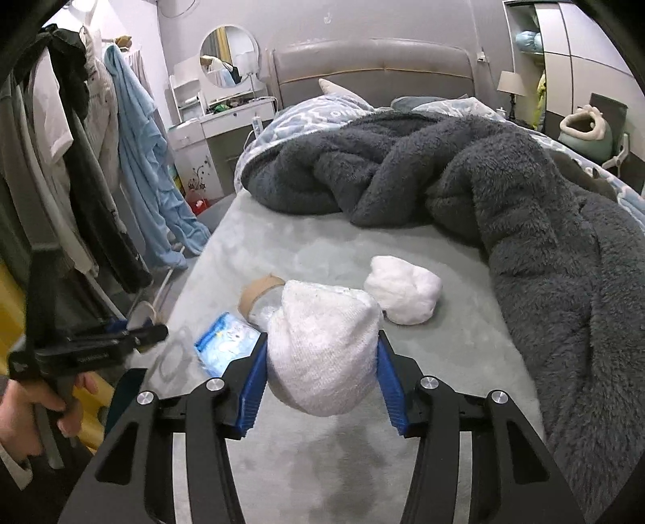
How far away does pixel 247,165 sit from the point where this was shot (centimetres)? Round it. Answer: Close to 46 cm.
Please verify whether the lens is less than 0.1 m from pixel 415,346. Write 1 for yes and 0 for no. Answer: 0
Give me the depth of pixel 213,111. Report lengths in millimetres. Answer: Estimated at 1396 mm.
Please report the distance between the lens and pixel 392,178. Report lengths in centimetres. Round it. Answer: Somewhere near 30 cm.
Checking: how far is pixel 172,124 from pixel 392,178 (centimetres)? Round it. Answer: Approximately 189 cm.
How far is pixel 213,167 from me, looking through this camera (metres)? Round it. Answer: Roughly 1.46 m from the viewpoint.
